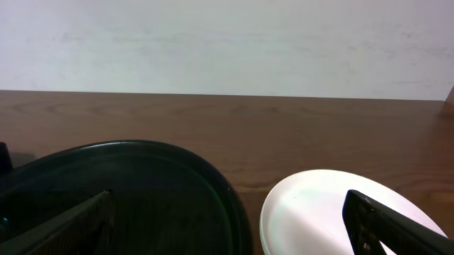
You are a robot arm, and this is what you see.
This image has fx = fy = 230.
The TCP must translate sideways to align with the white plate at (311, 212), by 108 mm right.
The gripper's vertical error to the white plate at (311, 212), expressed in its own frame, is 147 mm down.
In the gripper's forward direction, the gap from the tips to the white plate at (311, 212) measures 147 mm.
